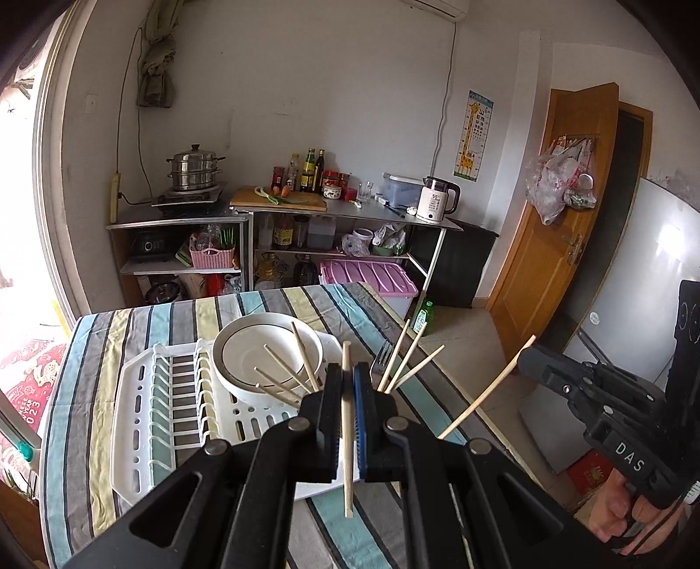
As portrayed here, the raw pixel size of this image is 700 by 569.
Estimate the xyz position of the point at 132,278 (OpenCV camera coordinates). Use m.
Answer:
(-1.160, -0.121, 1.125)

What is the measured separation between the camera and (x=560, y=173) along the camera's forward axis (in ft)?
3.208

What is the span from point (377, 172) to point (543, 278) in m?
1.234

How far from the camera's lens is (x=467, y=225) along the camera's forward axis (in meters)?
1.703

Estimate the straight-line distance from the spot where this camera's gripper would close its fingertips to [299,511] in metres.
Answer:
0.242

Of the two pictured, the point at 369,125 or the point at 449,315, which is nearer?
the point at 369,125

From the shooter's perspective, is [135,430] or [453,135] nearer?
[135,430]

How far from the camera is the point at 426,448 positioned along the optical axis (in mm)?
66

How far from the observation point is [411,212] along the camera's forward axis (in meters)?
1.383

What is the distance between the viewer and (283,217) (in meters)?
1.403

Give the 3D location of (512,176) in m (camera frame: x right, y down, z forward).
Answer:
(1.230, -0.919, 1.557)

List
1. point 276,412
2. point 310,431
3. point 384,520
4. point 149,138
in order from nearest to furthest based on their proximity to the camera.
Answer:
point 310,431 < point 384,520 < point 276,412 < point 149,138

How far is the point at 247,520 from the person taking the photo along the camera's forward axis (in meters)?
0.042

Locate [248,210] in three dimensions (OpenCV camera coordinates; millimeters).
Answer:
(-418, -390, 1061)

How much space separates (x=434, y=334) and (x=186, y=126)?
79.53 inches

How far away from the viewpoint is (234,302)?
0.540 meters

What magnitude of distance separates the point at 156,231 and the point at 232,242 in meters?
0.434

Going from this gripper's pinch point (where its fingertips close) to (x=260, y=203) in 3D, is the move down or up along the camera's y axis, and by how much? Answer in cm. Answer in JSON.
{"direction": "up", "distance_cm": 45.6}

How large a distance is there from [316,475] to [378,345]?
454 millimetres

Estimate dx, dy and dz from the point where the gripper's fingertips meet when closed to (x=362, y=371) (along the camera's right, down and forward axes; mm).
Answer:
(7, -5, -20)

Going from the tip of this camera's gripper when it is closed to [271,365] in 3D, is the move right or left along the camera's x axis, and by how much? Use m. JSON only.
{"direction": "left", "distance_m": 0.106}

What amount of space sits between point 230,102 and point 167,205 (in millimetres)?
708

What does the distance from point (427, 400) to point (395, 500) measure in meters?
0.186

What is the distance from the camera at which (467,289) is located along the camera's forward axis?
2.003 m

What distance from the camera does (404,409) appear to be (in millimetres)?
397

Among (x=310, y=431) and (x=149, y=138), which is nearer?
(x=310, y=431)

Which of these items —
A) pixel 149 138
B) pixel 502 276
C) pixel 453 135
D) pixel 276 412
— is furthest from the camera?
pixel 502 276
